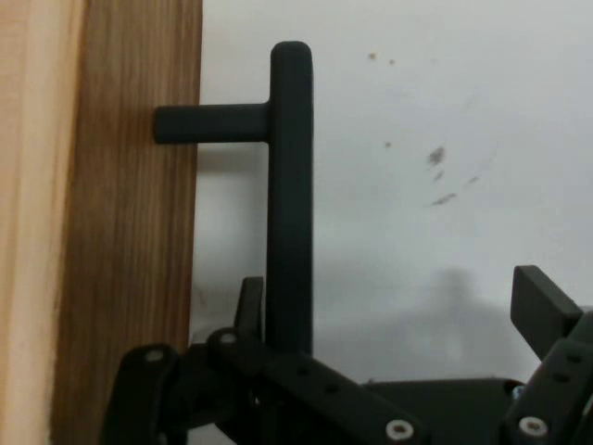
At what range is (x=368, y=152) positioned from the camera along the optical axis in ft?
0.80

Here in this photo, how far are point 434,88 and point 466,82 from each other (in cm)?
1.4

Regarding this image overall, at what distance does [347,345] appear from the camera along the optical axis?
0.22 meters

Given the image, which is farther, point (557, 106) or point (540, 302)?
point (557, 106)

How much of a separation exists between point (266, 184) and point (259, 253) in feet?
0.10

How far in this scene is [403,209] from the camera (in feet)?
0.77

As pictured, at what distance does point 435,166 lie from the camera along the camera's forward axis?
23.9 cm

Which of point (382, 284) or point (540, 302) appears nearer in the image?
point (540, 302)

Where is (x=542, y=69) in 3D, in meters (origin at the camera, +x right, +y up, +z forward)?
(0.106, 0.066, 0.244)

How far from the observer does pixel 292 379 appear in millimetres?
111

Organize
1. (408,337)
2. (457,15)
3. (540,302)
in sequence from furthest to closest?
1. (457,15)
2. (408,337)
3. (540,302)

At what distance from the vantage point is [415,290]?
0.746 feet

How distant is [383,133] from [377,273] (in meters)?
0.06

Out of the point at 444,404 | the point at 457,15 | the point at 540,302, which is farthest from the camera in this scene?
the point at 457,15

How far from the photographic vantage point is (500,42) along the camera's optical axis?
0.816ft

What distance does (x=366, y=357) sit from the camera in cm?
22.2

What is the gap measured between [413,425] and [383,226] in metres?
0.14

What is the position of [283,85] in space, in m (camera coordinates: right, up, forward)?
(-0.005, 0.044, 0.183)

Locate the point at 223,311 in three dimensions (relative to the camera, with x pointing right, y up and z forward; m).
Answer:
(-0.030, -0.037, 0.232)

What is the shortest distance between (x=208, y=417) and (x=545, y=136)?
7.24 inches

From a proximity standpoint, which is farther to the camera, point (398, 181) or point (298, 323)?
point (398, 181)

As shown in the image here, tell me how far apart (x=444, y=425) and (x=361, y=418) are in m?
0.02

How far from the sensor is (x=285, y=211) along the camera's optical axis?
17.2 centimetres
